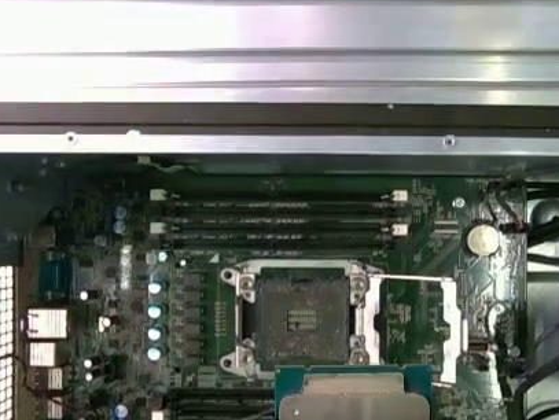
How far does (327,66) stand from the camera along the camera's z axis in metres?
0.371

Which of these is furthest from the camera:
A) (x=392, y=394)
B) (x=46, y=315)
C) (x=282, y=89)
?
(x=282, y=89)

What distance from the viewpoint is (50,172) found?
30.4 centimetres

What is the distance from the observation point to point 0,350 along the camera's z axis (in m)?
0.304

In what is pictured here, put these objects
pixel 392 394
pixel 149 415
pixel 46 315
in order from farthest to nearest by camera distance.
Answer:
pixel 149 415 > pixel 46 315 > pixel 392 394

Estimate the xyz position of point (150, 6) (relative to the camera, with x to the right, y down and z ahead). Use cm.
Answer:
(-8.7, -13.8, 38.1)

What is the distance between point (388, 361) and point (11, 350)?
0.722ft

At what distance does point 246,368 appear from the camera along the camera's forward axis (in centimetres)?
34.2

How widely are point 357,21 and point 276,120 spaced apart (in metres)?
0.206

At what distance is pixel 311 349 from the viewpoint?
0.338 m

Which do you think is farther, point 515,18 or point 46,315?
point 515,18

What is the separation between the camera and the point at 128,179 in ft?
1.146

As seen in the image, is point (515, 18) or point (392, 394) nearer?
point (392, 394)

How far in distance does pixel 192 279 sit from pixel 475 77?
9.09 inches

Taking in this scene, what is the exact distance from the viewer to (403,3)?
371 millimetres

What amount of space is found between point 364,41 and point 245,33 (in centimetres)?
8.1

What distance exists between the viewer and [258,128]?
20.0 centimetres

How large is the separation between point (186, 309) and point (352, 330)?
104mm

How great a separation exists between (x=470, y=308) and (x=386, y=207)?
0.083m

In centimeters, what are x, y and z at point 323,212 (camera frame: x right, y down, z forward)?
(2.8, 0.1, 34.3)

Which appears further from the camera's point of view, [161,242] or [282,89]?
[282,89]

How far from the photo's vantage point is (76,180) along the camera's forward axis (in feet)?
1.154

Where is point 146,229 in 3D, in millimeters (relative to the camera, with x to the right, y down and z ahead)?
(-83, 13, 349)
